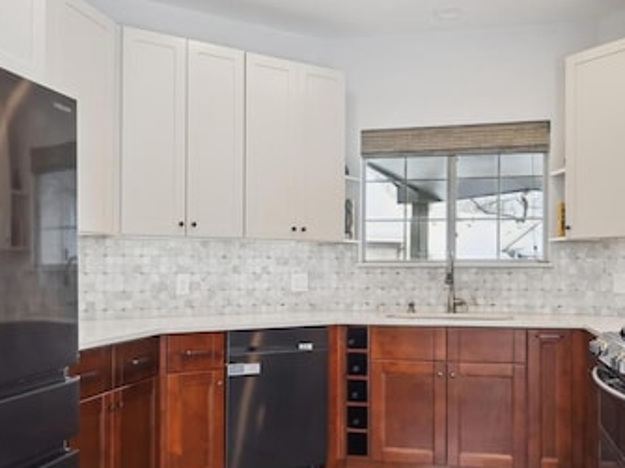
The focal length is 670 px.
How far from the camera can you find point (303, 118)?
3977 millimetres

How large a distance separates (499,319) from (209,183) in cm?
177

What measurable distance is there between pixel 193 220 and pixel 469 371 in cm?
168

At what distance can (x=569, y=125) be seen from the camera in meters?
3.71

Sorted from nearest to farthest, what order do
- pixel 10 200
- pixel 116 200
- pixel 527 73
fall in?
pixel 10 200, pixel 116 200, pixel 527 73

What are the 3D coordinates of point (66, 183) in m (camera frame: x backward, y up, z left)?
(-2.13, 0.16, 0.77)

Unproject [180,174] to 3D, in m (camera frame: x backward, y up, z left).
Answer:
(-3.58, 0.31, 0.70)

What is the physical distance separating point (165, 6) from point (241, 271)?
5.20 feet

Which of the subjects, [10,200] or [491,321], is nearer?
[10,200]

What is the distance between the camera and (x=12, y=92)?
1894 millimetres

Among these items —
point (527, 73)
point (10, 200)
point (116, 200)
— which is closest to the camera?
point (10, 200)

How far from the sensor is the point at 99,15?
3.27 metres

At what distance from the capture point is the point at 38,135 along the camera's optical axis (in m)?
2.00

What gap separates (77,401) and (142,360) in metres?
0.82

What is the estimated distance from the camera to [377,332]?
366 cm

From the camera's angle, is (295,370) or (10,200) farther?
(295,370)

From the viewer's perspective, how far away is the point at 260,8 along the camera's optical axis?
3903 mm

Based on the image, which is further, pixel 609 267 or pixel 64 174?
pixel 609 267

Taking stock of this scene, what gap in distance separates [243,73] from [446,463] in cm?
241

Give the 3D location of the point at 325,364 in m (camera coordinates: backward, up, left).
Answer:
(-3.63, -0.71, -0.07)

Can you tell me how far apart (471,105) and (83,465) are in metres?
3.04

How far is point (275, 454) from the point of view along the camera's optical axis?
3.46 meters

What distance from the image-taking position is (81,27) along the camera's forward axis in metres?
3.13
